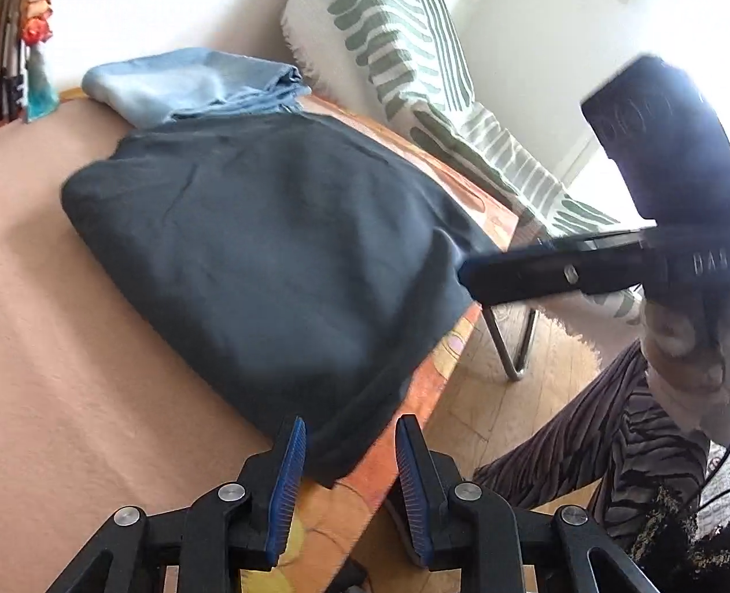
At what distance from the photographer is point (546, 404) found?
832 mm

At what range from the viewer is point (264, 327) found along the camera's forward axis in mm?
170

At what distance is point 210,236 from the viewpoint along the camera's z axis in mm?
195

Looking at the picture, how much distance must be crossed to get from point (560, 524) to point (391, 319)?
0.146 m

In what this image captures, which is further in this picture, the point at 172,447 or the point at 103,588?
the point at 172,447

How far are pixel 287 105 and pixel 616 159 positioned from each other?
40.2cm

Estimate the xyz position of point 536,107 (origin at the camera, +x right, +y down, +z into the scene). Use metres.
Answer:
(0.675, -0.763, 1.157)

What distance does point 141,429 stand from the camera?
14.2cm

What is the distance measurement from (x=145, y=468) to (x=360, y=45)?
0.729 metres

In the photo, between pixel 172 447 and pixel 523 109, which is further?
pixel 523 109

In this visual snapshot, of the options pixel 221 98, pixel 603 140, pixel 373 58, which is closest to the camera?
pixel 603 140

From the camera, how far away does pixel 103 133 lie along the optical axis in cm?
28.3

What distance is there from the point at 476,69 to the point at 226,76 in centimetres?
117.1

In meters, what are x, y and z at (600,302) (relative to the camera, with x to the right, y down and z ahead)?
(0.427, -0.001, 0.548)

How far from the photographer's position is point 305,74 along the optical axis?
60.2 cm

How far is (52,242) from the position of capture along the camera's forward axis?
18.1 cm

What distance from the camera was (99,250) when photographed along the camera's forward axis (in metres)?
0.176

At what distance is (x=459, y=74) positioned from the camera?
0.862 meters

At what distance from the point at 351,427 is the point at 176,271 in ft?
0.403

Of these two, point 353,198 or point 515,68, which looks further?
point 515,68

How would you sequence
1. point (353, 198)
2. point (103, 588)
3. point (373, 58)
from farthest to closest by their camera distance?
1. point (373, 58)
2. point (353, 198)
3. point (103, 588)

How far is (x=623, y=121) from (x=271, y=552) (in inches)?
7.90

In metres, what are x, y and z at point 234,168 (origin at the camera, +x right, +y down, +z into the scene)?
(-0.095, -0.097, 0.241)
